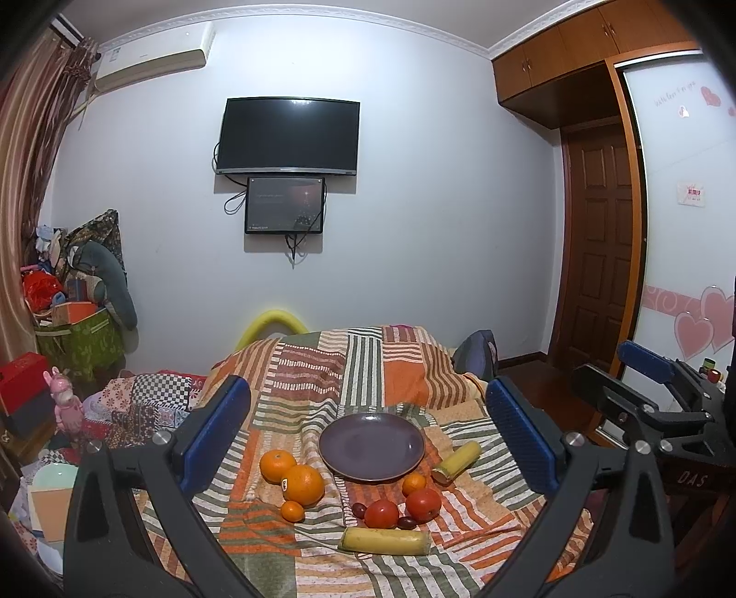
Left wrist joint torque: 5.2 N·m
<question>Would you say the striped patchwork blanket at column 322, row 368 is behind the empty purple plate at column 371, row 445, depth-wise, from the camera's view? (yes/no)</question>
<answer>Yes</answer>
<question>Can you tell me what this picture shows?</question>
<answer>It shows a room where two open robot grippers reach toward a patchwork cloth with a dark round plate, orange and red produce and yellowish-green cylindrical pieces on it, with two screens on the wall behind.</answer>
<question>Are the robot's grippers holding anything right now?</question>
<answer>No, the grippers are open and not holding anything.</answer>
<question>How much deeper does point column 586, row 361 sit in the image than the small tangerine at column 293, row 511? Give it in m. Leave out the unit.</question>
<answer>1.37</answer>
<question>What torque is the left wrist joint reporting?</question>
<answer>The left wrist joint is reporting a torque of 5.2 N·m.</answer>
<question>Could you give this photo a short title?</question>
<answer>Robot grippers facing a bedroom tabletop-style fruit setup</answer>
